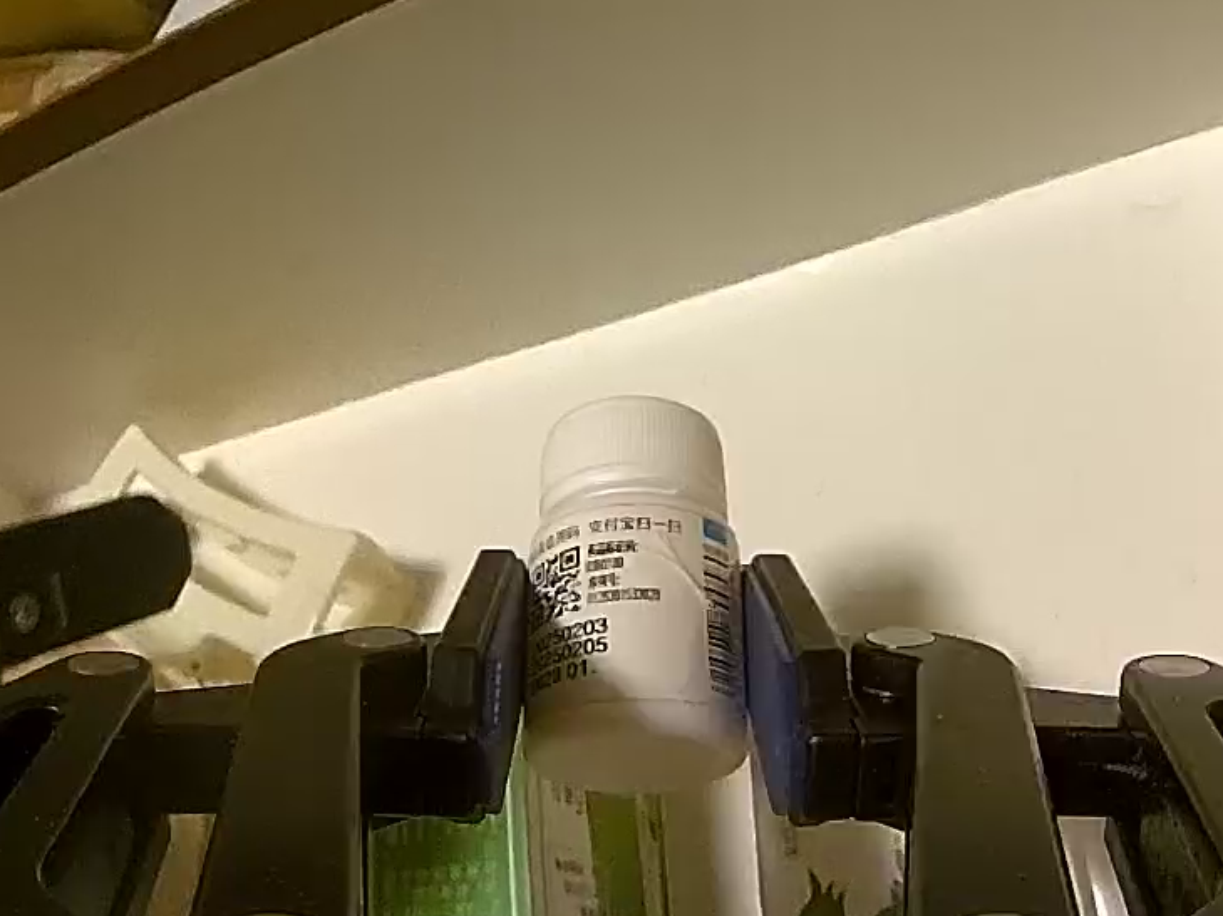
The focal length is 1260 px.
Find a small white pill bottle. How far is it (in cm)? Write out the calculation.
Location: (630, 663)
Endpoints: (533, 594), (736, 594)
Size in the image = 736 − 533 = 203 px
True size ≈ 2.1 cm
Distance = focal length × true size ÷ size in the image = 1260 × 2.1 ÷ 203 = 13.0 cm
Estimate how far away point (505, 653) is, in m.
0.11
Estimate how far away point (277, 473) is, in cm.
29.5
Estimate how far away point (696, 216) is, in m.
0.25
